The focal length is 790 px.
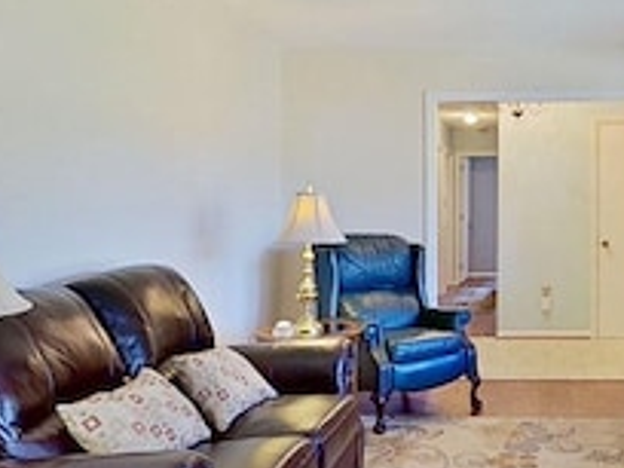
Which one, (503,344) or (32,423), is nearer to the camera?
(32,423)

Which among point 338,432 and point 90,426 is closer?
point 90,426

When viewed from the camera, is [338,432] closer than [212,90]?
Yes

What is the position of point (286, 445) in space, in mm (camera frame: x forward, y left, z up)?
(2599, 47, -654)

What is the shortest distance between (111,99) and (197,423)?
1.52m

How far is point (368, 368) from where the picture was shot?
4379mm

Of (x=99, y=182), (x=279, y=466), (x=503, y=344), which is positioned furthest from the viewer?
(x=503, y=344)

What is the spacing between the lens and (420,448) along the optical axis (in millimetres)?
3965

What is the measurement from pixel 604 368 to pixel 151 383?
3885mm

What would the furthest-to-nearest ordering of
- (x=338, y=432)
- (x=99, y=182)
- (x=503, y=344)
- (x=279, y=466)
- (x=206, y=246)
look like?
(x=503, y=344)
(x=206, y=246)
(x=99, y=182)
(x=338, y=432)
(x=279, y=466)

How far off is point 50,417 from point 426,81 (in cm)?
362

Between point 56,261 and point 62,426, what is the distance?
914 millimetres

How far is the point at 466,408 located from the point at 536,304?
2746 mm

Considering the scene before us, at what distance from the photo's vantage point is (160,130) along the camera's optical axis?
160 inches

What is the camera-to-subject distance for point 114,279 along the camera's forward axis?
328 centimetres

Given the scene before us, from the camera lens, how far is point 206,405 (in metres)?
3.04

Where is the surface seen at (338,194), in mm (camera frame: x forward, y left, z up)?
(5656, -235, 285)

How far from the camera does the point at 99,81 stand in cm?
356

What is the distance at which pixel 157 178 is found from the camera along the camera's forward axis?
159 inches

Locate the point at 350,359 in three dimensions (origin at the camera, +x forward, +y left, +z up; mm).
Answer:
(3515, -201, -539)

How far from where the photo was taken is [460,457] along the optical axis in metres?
3.77

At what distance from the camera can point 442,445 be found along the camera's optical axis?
3.99 metres

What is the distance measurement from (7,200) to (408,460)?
2.03 metres
